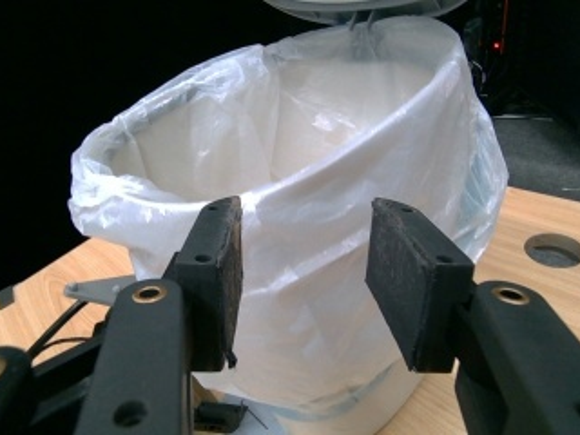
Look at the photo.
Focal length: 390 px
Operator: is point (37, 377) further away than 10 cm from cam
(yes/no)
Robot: no
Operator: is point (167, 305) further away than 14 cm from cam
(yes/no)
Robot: no
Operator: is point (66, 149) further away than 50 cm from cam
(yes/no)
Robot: yes
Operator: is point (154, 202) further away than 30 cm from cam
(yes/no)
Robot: no
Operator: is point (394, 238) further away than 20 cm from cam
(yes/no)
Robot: no
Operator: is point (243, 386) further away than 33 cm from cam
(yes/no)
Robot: no
